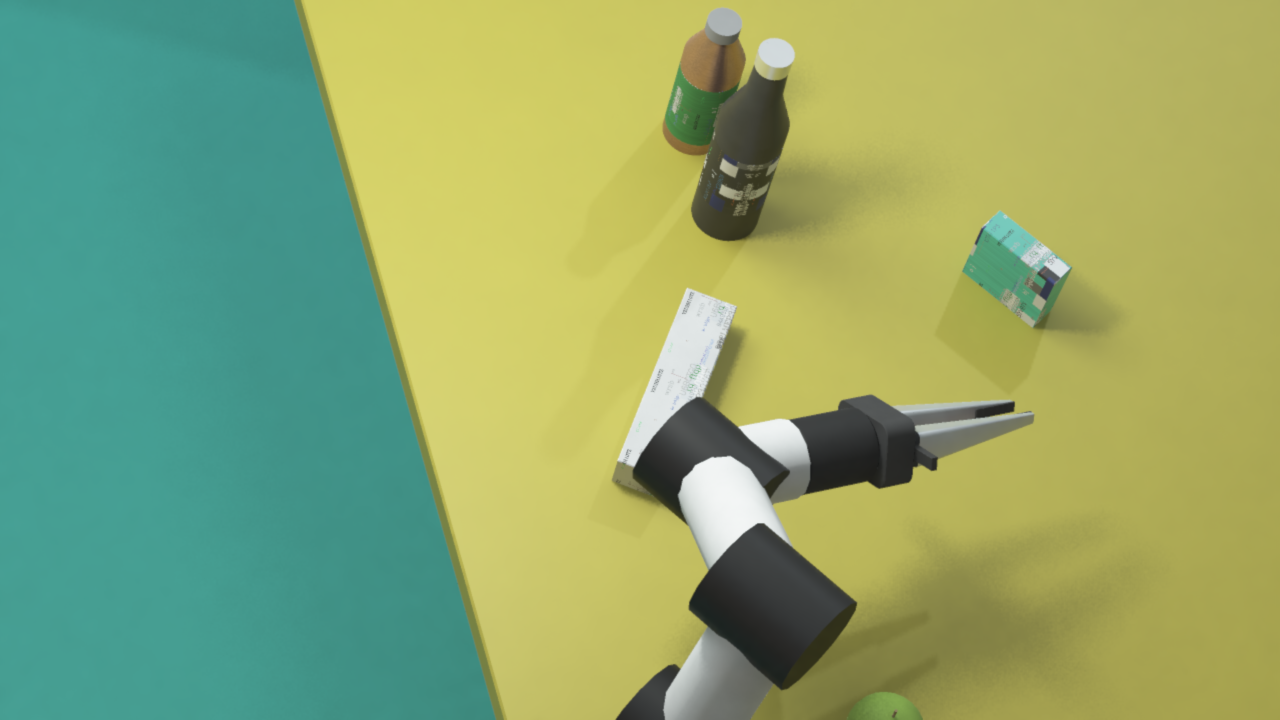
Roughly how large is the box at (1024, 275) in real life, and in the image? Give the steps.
Real size ≈ 8.6 cm
Endpoints: (977, 237), (1055, 300)
Size in the image = √((1055 − 977)² + (300 − 237)²) = 100 px
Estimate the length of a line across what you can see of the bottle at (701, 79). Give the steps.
Real size ≈ 5.2 cm
Endpoints: (677, 72), (736, 90)
Size in the image = √((736 − 677)² + (90 − 72)²) = 62 px
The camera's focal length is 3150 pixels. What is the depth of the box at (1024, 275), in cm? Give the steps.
Depth = focal length × real size / size in the image = 3150 × 8.6 / 100 = 270.9 cm
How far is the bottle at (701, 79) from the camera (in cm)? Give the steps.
Depth = focal length × real size / size in the image = 3150 × 5.2 / 62 = 264.2 cm
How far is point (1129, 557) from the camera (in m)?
2.635
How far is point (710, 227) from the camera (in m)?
2.730
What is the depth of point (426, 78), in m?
2.780
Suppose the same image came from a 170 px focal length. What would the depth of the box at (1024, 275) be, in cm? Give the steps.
Depth = focal length × real size / size in the image = 170 × 8.6 / 100 = 14.6 cm
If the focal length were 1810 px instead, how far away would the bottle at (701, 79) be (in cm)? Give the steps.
Depth = focal length × real size / size in the image = 1810 × 5.2 / 62 = 151.8 cm
